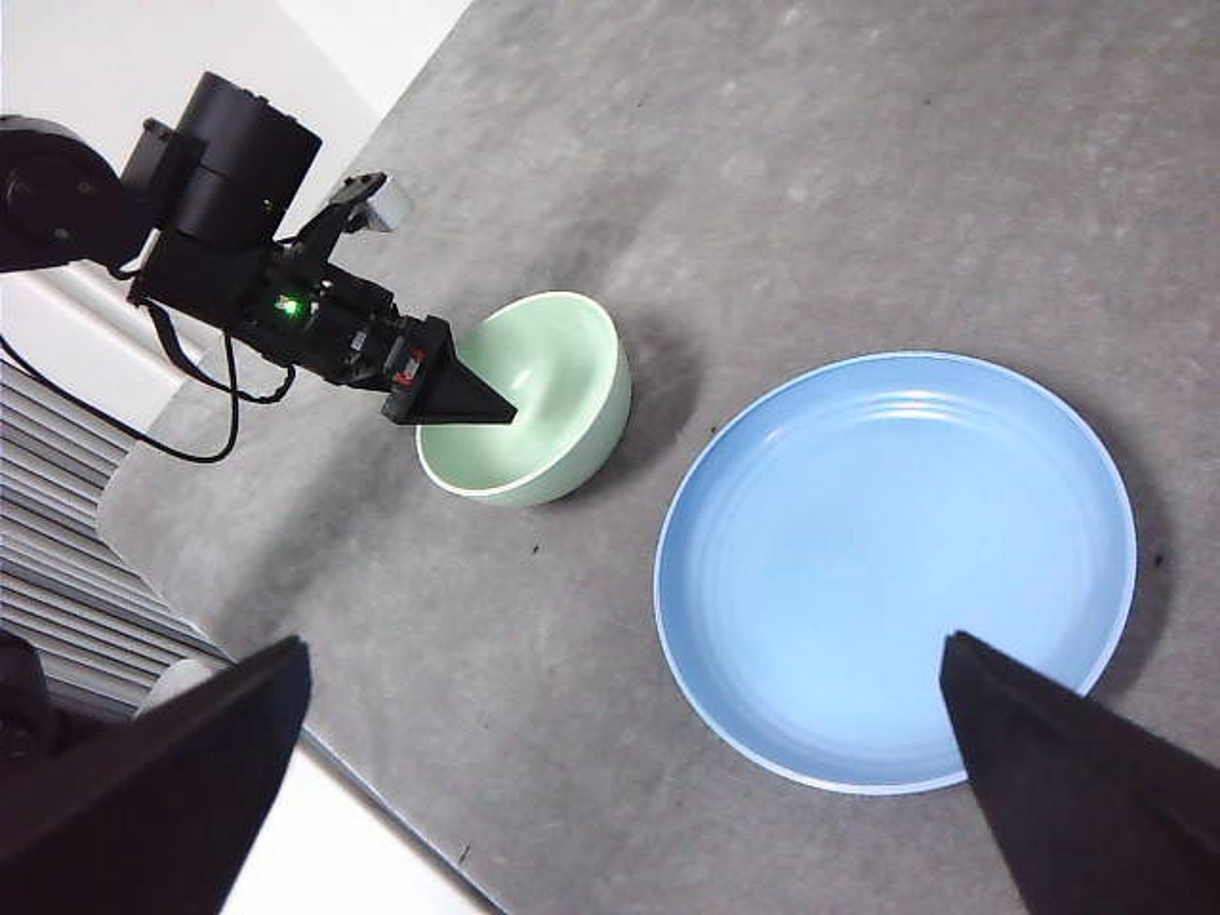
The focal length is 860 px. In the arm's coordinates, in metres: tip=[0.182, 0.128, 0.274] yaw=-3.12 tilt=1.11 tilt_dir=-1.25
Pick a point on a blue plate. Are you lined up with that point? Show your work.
Blue plate: pixel (900, 500)
Going straight down, the gripper lands: below the image
Gap right in the image ~ 0.003 m
Gap up in the image ~ 0.170 m
Image right, in the arm's axes = (cos(yaw), sin(yaw)) = (cos(-3.12), sin(-3.12)) = (-1.000, -0.022)
Image up, in the arm's axes = (-sin(yaw), cos(yaw)) = (0.022, -1.000)
Move = gap right * image right + gap up * image up = 0.003 * (-1.000, -0.022) + 0.170 * (0.022, -1.000) = (0.001, -0.170) m
New position = tip + move = (0.182, 0.128) + (0.001, -0.170) = (0.183, -0.042) m
Distance to move = sqrt(0.001**2 + (-0.170)**2) = 0.170 m
Lined up (within 0.02 m)? 0.170 >= 0.02, so no
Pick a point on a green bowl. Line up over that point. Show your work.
Green bowl: pixel (548, 351)
Going straight down, the gripper lands: below the image
Gap right in the image ~ -0.180 m
Gap up in the image ~ 0.327 m
Image right, in the arm's axes = (cos(yaw), sin(yaw)) = (cos(-3.12), sin(-3.12)) = (-1.000, -0.022)
Image up, in the arm's axes = (-sin(yaw), cos(yaw)) = (0.022, -1.000)
Move = gap right * image right + gap up * image up = -0.180 * (-1.000, -0.022) + 0.327 * (0.022, -1.000) = (0.187, -0.323) m
New position = tip + move = (0.182, 0.128) + (0.187, -0.323) = (0.369, -0.195) m
Distance to move = sqrt(0.187**2 + (-0.323)**2) = 0.373 m
Lined up to begin with (within 0.02 m)? 0.373 >= 0.02, so no
